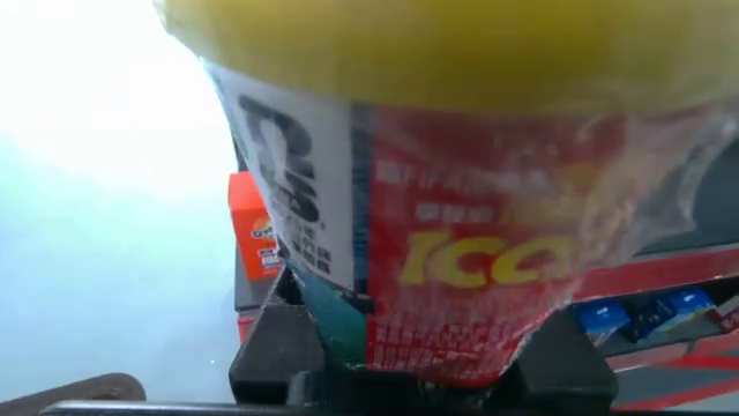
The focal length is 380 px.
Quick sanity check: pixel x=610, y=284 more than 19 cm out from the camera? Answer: yes
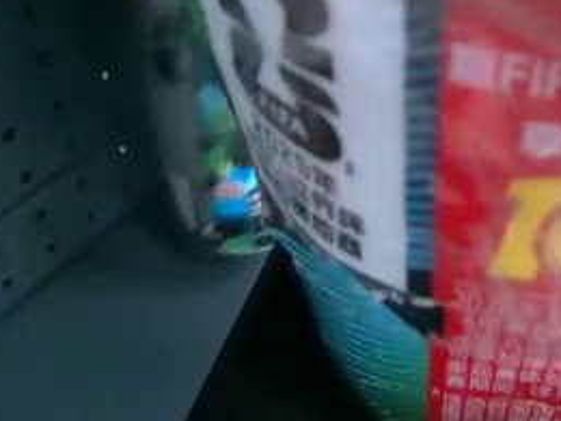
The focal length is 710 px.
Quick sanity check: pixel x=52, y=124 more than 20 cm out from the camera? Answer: yes
